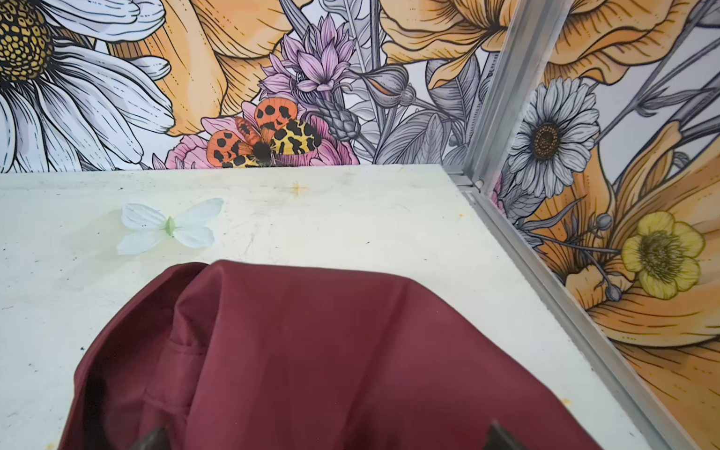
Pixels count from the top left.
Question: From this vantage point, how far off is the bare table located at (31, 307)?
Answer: 21.2cm

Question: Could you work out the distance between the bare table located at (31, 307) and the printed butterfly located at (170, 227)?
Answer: 12.3cm

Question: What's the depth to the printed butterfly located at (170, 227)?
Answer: 30.2cm

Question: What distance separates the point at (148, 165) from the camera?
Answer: 40.8cm

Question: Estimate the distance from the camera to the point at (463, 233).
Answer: 34.5cm

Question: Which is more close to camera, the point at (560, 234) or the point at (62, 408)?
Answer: the point at (62, 408)

